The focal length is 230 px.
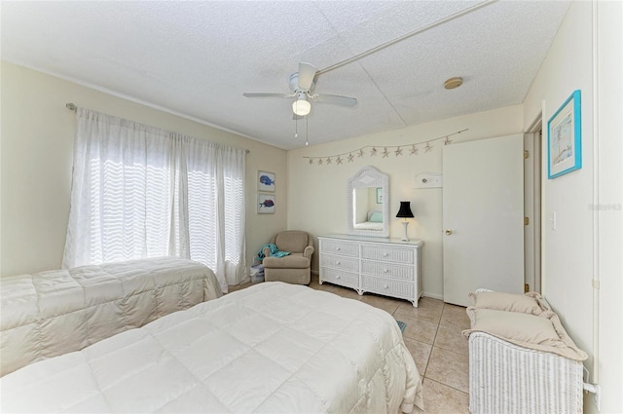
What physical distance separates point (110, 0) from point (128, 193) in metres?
1.89

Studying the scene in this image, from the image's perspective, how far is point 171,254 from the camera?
2973 millimetres

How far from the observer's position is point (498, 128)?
284cm

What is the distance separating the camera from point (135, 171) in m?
2.70

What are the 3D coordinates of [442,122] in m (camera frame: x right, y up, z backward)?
(1.83, 1.18, -3.19)

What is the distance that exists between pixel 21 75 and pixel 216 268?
2.77m

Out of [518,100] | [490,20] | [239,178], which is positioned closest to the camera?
[490,20]

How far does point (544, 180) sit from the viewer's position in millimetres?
1869

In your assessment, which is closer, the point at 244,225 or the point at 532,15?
the point at 532,15

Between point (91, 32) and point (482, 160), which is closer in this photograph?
point (91, 32)

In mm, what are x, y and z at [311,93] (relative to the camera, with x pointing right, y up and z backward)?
(5, 1219, -2447)

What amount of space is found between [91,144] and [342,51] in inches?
106

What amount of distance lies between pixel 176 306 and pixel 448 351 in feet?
8.51

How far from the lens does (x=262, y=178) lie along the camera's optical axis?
4246 mm

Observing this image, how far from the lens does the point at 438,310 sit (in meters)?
2.89

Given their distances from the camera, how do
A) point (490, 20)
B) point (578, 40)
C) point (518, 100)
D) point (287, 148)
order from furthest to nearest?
point (287, 148)
point (518, 100)
point (490, 20)
point (578, 40)

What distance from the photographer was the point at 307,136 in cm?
395

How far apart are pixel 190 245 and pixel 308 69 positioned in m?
2.70

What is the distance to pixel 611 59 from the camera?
0.98m

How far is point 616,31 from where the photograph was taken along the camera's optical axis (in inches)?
37.6

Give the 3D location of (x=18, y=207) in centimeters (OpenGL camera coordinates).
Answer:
(-261, -1, -204)

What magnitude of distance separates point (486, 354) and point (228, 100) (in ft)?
10.5
